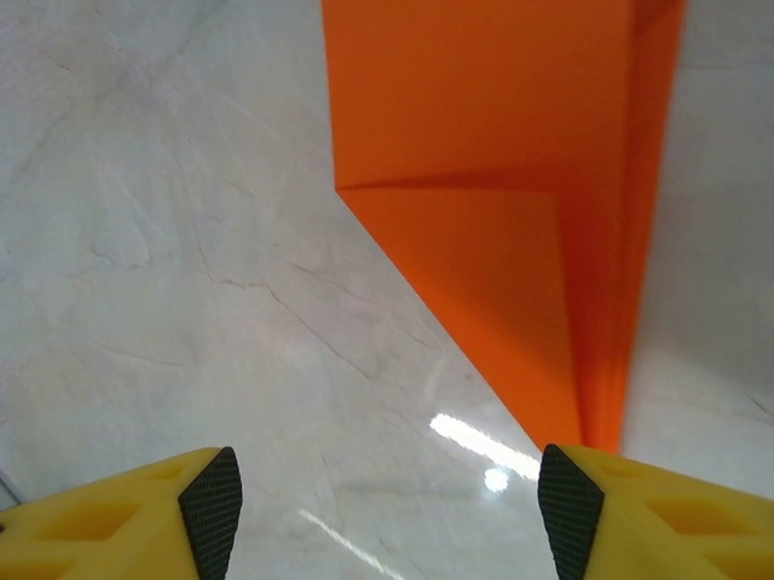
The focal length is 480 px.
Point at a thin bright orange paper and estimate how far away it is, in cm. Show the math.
Position in the image: (468, 105)
Edges: (356, 214), (647, 225)
Apparent size = sqrt((647 - 356)**2 + (225 - 214)**2) = 291 px
Physical size ~ 8.9 cm
Distance = focal length * physical size / apparent size = 480 * 8.9 / 291 = 14.7 cm
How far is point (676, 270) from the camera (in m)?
0.12
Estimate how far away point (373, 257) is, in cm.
16.6
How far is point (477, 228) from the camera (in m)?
0.14
